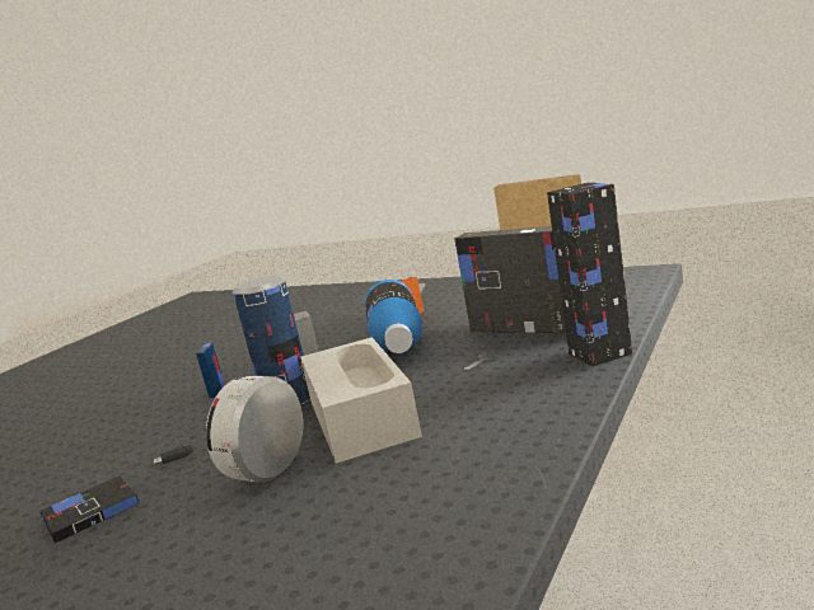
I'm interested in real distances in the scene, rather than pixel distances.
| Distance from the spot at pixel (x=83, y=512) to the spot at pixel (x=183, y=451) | 10.6 cm |
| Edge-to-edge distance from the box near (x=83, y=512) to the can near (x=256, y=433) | 7.8 cm |
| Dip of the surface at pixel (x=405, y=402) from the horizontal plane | 90° |
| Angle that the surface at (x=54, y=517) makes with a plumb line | 89° |
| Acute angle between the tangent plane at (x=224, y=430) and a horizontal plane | 64° |
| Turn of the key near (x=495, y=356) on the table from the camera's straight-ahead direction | 51° |
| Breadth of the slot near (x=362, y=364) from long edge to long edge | 3.8 cm |
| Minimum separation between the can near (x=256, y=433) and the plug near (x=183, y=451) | 8.9 cm |
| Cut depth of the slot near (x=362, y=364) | 2.5 cm |
